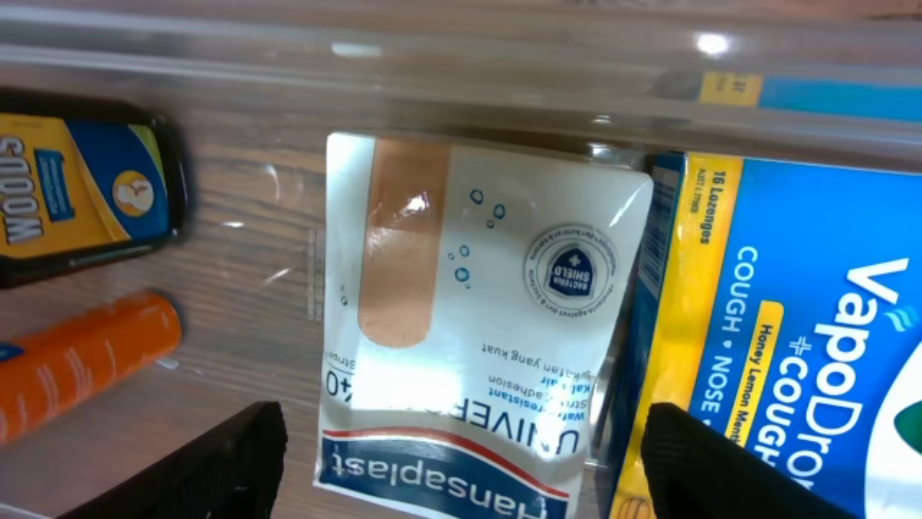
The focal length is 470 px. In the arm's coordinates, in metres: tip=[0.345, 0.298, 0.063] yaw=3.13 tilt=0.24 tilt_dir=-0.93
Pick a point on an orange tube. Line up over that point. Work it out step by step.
Orange tube: pixel (62, 362)
Spot straight below the gripper: (472, 369)
Error right in the picture ≈ -0.127 m
Error up in the picture ≈ -0.009 m
Picture right, in the arm's axes = (cos(yaw), sin(yaw)) = (cos(3.13), sin(3.13)) = (-1.000, 0.012)
Picture up, in the arm's axes = (-sin(yaw), cos(yaw)) = (-0.012, -1.000)
Move = error right · picture right + error up · picture up = -0.127 · (-1.000, 0.012) + (-0.009) · (-0.012, -1.000) = (0.127, 0.007) m
Goal = tip + move = (0.345, 0.298) + (0.127, 0.007) = (0.472, 0.305) m
Distance to move = √(0.127² + 0.007²) = 0.127 m
Already lined up (within 0.02 m)? 0.127 ≥ 0.02, so no
